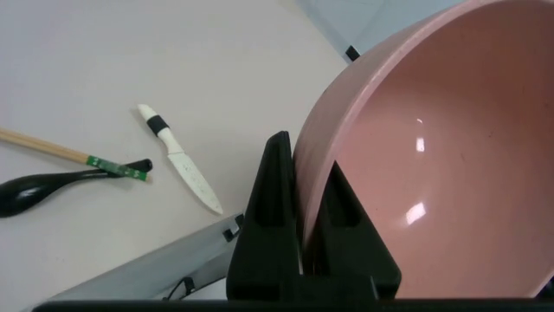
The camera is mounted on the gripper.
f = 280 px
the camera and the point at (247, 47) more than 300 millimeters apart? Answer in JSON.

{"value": true}

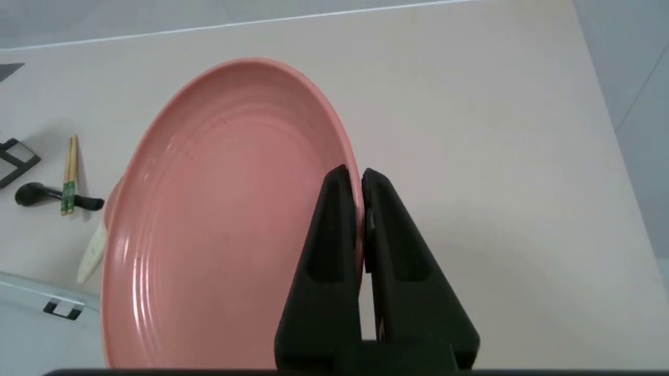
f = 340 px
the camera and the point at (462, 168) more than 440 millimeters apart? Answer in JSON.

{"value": false}

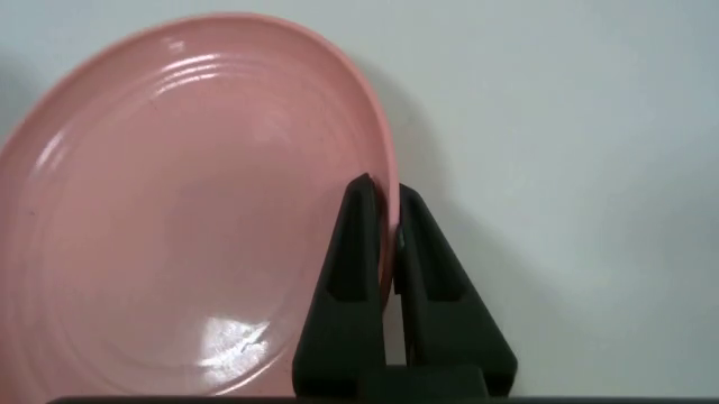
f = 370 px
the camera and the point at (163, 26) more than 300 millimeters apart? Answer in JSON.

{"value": false}

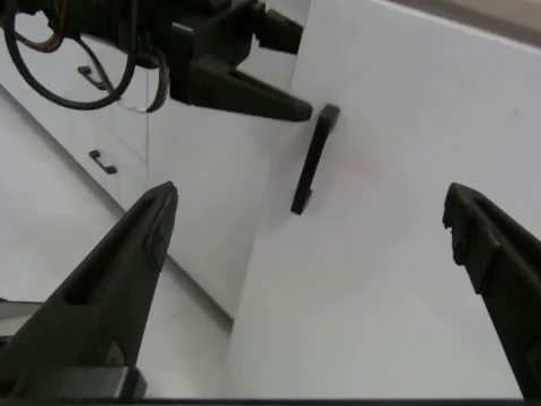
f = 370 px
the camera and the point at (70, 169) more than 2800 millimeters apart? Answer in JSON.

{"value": false}

